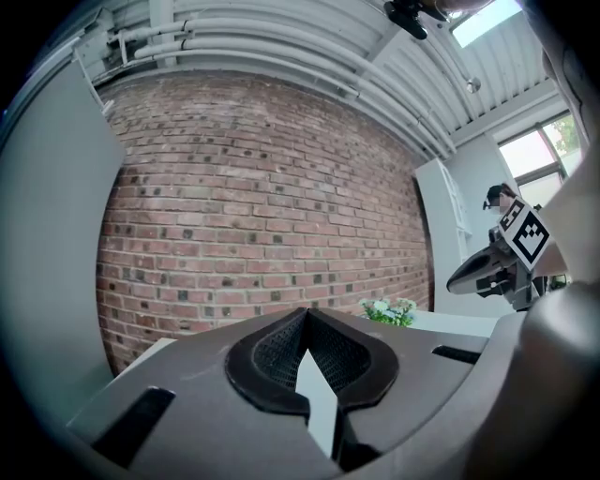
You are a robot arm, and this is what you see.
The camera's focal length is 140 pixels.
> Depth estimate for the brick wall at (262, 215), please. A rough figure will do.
The depth is 0.57 metres.
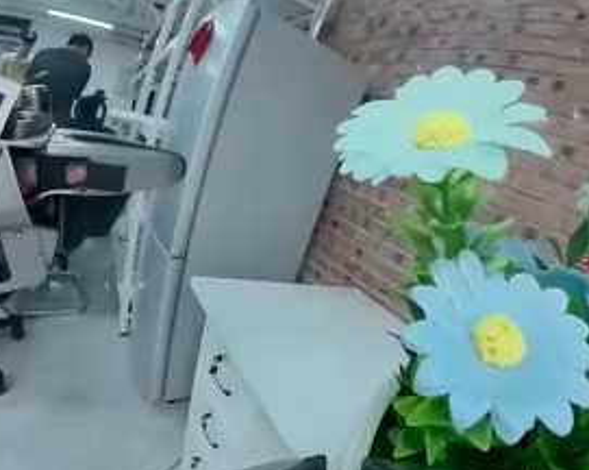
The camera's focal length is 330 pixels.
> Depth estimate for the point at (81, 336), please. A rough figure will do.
The depth is 1.49 metres.
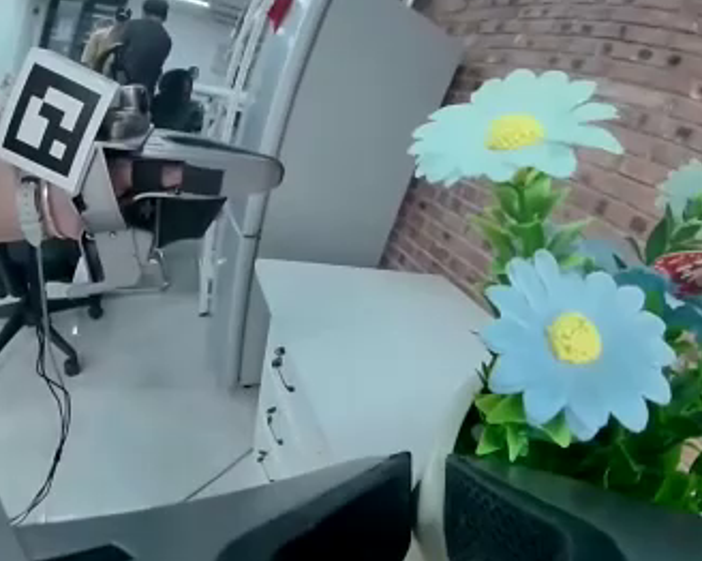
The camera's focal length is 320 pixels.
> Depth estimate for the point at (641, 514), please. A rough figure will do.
The depth is 0.04 metres.
